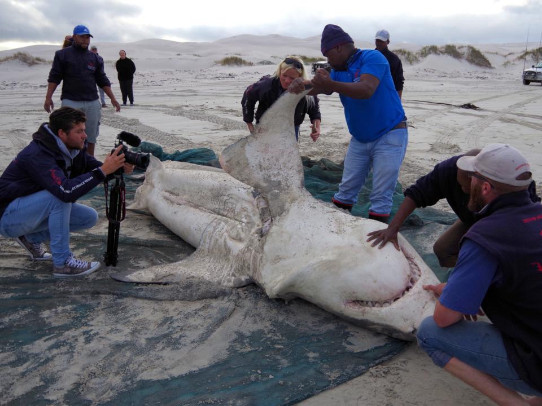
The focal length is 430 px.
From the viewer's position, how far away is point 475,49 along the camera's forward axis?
38250 millimetres

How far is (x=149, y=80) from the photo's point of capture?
23531 millimetres

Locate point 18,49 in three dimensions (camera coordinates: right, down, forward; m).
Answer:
(-31.30, -18.99, 53.50)

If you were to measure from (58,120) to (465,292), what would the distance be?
124 inches

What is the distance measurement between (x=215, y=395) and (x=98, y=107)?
500cm

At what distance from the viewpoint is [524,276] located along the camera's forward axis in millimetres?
1842

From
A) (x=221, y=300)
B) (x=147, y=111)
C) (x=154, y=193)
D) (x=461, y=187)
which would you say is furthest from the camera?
(x=147, y=111)

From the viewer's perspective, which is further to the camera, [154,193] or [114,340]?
[154,193]

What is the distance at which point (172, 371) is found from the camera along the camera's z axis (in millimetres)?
2611

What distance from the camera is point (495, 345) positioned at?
81.7 inches

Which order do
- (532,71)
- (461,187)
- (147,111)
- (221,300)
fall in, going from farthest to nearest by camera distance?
(532,71) > (147,111) > (221,300) > (461,187)

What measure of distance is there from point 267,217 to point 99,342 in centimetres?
154

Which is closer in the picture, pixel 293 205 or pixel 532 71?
pixel 293 205

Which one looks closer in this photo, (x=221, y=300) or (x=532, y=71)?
(x=221, y=300)

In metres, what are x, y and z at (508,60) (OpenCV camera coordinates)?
(22.44, -13.53, 40.81)

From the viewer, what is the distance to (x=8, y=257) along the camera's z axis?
3.89 metres

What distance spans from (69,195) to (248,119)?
7.92ft

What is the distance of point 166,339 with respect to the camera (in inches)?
114

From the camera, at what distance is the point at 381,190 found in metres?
4.00

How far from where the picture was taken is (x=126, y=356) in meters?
2.72

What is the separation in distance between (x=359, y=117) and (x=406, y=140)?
0.48m

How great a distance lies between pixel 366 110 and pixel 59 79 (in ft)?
14.5

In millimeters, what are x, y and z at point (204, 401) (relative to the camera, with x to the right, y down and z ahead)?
(-367, 1098, 2389)
